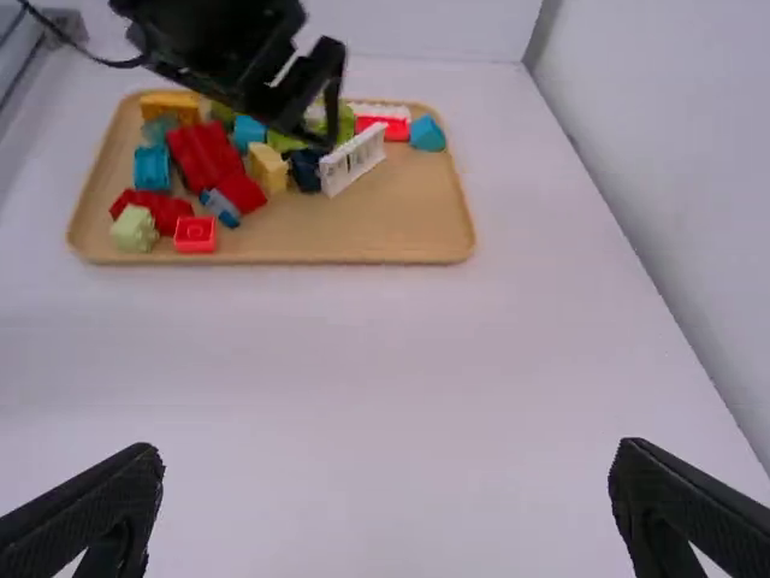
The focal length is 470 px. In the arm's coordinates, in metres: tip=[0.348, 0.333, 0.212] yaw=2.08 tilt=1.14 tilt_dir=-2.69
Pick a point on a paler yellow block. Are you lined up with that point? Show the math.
Paler yellow block: pixel (268, 169)
Going straight down, the gripper lands: below the picture
Offset right in the picture ≈ -0.094 m
Offset up in the picture ≈ 0.357 m
Picture right, in the arm's axes = (cos(yaw), sin(yaw)) = (cos(2.08), sin(2.08)) = (-0.487, 0.873)
Picture up, in the arm's axes = (-sin(yaw), cos(yaw)) = (-0.873, -0.487)
Move = offset right · picture right + offset up · picture up = -0.094 · (-0.487, 0.873) + 0.357 · (-0.873, -0.487) = (-0.266, -0.256) m
Target = tip + move = (0.348, 0.333) + (-0.266, -0.256) = (0.082, 0.077) m
Length of the move = √((-0.266)² + (-0.256)²) = 0.369 m
Lined up (within 0.02 m)? 0.369 ≥ 0.02, so no
